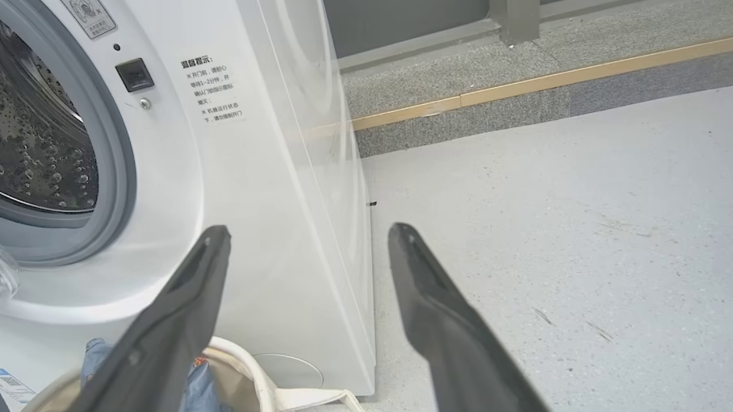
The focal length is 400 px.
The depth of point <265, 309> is 441 mm.
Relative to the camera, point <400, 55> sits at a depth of 1362 mm.
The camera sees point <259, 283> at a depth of 415 mm.
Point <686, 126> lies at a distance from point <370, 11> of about 906 mm.
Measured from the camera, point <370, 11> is 1310 mm away.
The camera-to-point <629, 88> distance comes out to 1066 mm.
